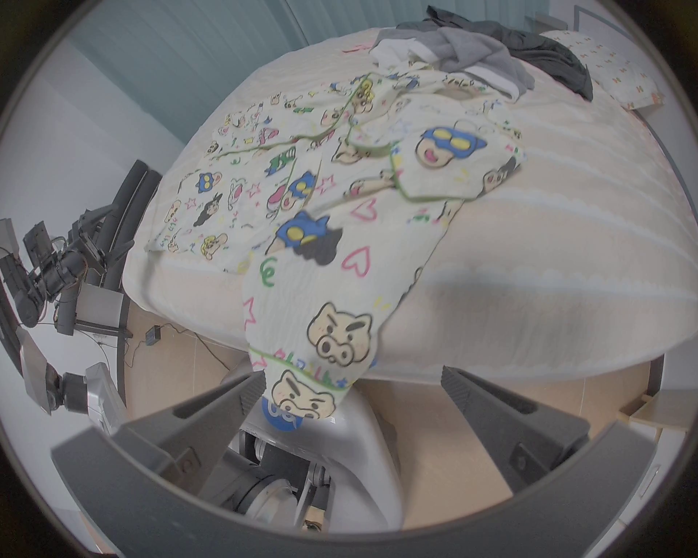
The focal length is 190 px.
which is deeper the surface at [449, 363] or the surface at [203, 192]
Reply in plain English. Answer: Out of the surface at [449, 363] and the surface at [203, 192], the one further from the camera is the surface at [203, 192].
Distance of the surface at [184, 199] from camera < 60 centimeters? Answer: yes
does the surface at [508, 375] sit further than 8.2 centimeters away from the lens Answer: yes
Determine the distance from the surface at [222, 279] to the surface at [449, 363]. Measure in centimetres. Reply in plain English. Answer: The surface at [222, 279] and the surface at [449, 363] sit about 24.3 centimeters from each other.
